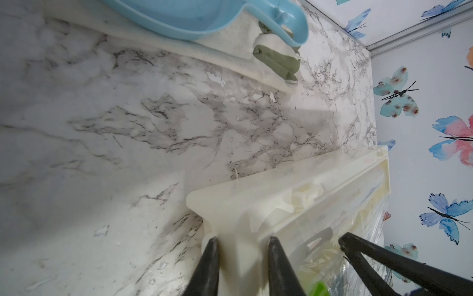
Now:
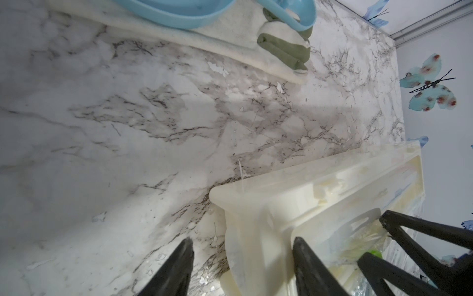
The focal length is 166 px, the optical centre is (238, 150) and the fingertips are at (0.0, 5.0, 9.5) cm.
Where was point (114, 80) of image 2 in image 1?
[115, 90]
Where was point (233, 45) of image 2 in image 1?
[232, 56]
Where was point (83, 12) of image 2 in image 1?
[83, 21]
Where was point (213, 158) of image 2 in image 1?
[211, 167]
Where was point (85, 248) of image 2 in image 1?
[87, 264]
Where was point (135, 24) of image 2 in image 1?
[137, 34]
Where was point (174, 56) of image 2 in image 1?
[175, 66]
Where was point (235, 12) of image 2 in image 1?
[233, 24]
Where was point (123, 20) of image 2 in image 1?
[125, 30]
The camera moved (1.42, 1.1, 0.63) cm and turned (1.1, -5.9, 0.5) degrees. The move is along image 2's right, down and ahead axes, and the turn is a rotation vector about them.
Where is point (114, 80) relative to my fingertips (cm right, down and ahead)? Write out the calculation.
Match in image 1: (115, 90)
Lens distortion: small
With the camera's turn undone = (115, 90) rotated by (-1.1, 5.9, -0.5) degrees = (140, 98)
Parallax in x = 140 − 114 = 26 px
Pixels from centre = 140 − 238 = -98 px
Depth = (focal length × move right − pixels from centre × move ahead) ÷ parallax = (166 × 1.42 − (-98) × 0.63) ÷ 26 = (235.72 − (-61.74)) ÷ 26 = 297.46 ÷ 26 = 11.4 cm
Right of the camera ≈ -8.5 cm
Down from the camera ≈ -4.6 cm
Offset = (right, down, depth) − fingertips = (-8.5, -4.6, 11.4) − (0.0, 5.0, 9.5) = (-8.5, -9.6, 1.9) cm
Is that point where the fingertips would close? no
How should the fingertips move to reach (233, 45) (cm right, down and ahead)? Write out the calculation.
Match in image 1: (232, 56)
Lens distortion: small
With the camera's turn undone = (232, 56) rotated by (-1.1, 5.9, -0.5) degrees = (248, 60)
Parallax in x = 248 − 233 = 15 px
Pixels from centre = 248 − 238 = 10 px
Depth = (focal length × move right − pixels from centre × move ahead) ÷ parallax = (166 × 1.42 − 10 × 0.63) ÷ 15 = (235.72 − 6.3) ÷ 15 = 229.42 ÷ 15 = 15.3 cm
Right of the camera ≈ -0.4 cm
Down from the camera ≈ -9.1 cm
Offset = (right, down, depth) − fingertips = (-0.4, -9.1, 15.3) − (0.0, 5.0, 9.5) = (-0.4, -14.1, 5.8) cm
Is that point where the fingertips would close? no
